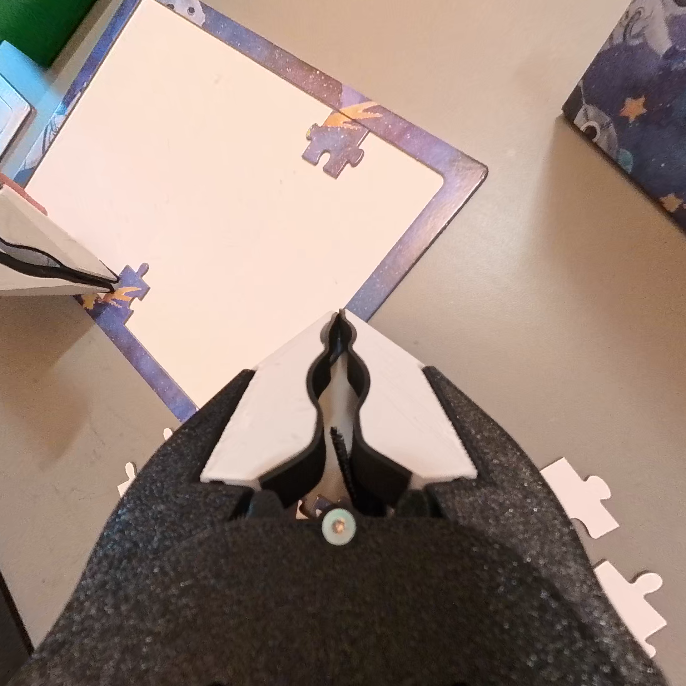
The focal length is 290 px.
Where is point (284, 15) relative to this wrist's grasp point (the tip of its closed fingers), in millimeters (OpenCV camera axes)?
(-36, -190, 28)

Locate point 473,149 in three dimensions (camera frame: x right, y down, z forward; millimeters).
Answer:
(66, -98, 146)

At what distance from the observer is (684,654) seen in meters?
0.110

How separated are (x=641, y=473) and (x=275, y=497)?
0.151 m

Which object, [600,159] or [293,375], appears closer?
[293,375]

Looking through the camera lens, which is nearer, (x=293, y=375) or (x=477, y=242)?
(x=293, y=375)

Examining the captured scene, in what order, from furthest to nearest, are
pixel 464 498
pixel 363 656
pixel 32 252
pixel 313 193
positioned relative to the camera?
pixel 32 252
pixel 313 193
pixel 464 498
pixel 363 656

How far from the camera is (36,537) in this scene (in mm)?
199

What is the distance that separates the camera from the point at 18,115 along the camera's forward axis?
0.237 metres

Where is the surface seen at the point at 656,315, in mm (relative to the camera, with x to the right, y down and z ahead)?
(133, -12, 122)

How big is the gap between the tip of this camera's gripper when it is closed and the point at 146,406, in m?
0.141

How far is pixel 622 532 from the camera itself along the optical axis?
0.118m

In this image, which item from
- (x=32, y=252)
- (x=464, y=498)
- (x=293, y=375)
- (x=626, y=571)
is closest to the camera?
(x=464, y=498)

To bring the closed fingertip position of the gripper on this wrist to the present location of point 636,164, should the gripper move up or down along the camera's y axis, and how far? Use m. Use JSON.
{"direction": "up", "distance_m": 0.060}

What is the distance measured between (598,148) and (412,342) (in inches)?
4.81

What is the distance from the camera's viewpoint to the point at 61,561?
192 mm

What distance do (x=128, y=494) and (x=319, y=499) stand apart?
0.108 metres

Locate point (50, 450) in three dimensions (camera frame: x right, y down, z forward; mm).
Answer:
(-205, 76, 202)

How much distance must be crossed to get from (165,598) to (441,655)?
1.59 inches

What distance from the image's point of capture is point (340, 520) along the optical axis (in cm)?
5.4

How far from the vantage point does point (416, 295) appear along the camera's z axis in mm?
148

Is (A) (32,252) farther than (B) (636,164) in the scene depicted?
Yes

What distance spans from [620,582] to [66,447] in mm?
315

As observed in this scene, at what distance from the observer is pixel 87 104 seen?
21.9 cm

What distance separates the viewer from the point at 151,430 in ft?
0.598

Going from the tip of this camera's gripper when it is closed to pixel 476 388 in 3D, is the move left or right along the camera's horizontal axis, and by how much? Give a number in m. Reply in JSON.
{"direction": "right", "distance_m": 0.065}
